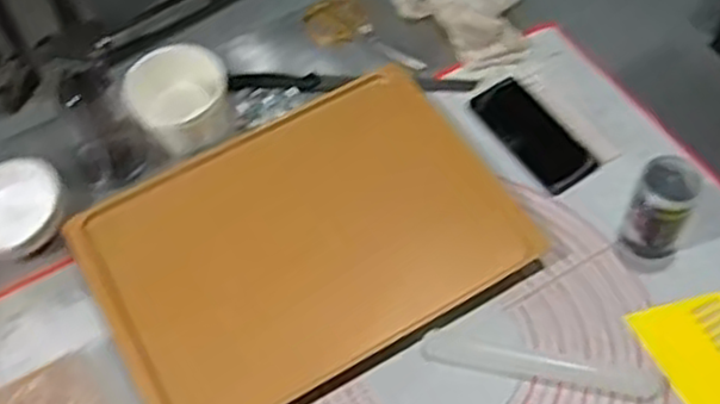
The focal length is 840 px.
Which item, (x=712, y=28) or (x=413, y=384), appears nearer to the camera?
(x=413, y=384)

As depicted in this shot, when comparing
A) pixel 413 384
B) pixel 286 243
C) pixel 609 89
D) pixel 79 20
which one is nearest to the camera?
pixel 413 384

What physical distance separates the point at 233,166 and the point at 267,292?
0.542 feet

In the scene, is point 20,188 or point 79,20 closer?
point 20,188

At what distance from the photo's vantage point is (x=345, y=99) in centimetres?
100.6

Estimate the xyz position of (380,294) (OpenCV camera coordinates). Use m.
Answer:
(0.022, 0.099, 0.901)

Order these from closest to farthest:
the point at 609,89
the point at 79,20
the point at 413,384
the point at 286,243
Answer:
1. the point at 413,384
2. the point at 286,243
3. the point at 609,89
4. the point at 79,20

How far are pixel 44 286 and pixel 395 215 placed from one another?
39.3 centimetres

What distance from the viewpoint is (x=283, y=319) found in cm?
89.2

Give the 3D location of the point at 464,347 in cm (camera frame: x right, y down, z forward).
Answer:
(10.5, 14.7, 85.4)

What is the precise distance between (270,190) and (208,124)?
0.121 metres

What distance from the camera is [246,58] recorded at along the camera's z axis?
96.51 inches

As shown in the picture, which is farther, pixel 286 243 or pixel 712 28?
pixel 712 28

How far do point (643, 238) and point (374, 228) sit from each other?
28.2 cm

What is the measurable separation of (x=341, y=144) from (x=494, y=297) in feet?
0.824

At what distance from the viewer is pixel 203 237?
3.058ft

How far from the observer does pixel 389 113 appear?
98.2 centimetres

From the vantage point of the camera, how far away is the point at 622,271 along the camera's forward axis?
892 mm

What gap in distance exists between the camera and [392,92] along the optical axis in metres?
0.998

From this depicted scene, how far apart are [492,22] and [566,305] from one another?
363 mm

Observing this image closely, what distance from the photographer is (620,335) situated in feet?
2.783

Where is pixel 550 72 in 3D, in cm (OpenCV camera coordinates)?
(23.4, -16.0, 104.3)

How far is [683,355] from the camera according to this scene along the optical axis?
82.7 cm
